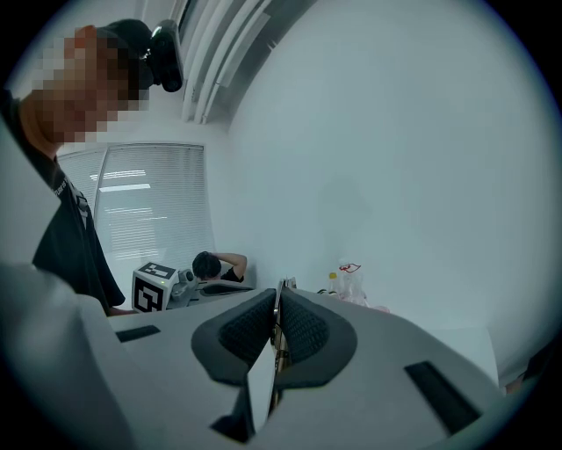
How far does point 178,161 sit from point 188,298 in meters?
1.433

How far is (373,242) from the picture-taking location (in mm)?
280

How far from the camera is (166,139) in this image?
0.995 meters

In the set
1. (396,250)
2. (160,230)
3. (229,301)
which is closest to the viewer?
(229,301)

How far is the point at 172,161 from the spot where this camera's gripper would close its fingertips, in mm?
1548

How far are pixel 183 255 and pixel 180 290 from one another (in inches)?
43.33

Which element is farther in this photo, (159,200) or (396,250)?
(159,200)

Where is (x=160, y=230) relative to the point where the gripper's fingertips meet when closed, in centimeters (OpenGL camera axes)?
(-104.5, -1.7, -82.9)

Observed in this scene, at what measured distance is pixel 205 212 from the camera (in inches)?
44.19

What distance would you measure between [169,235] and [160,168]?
67.5 centimetres

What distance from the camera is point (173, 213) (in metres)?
1.004

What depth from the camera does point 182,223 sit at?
102.9 centimetres

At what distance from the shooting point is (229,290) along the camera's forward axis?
0.213 meters

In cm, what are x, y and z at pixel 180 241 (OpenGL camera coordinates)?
(-87.3, -16.3, -100.5)

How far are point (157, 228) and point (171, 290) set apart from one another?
1.196 metres

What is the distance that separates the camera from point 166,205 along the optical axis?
3.222 feet

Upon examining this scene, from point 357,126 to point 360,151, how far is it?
5.9 cm

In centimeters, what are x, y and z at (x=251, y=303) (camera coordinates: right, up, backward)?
(-1.9, -5.3, -7.9)

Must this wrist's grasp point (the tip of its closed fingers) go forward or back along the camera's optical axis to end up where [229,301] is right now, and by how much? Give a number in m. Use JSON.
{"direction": "back", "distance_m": 0.027}

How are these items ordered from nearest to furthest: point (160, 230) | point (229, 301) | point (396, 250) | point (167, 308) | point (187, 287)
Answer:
1. point (229, 301)
2. point (167, 308)
3. point (187, 287)
4. point (396, 250)
5. point (160, 230)

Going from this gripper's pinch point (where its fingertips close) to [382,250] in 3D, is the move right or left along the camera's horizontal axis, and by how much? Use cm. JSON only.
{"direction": "right", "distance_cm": 24.7}

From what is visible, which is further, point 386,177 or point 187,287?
point 386,177

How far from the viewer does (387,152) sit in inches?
8.51

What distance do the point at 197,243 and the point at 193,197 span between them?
430 millimetres

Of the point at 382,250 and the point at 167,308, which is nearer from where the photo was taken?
the point at 167,308

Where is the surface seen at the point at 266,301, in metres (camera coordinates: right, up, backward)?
(-0.010, -0.058, -0.088)

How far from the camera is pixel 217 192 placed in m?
1.080
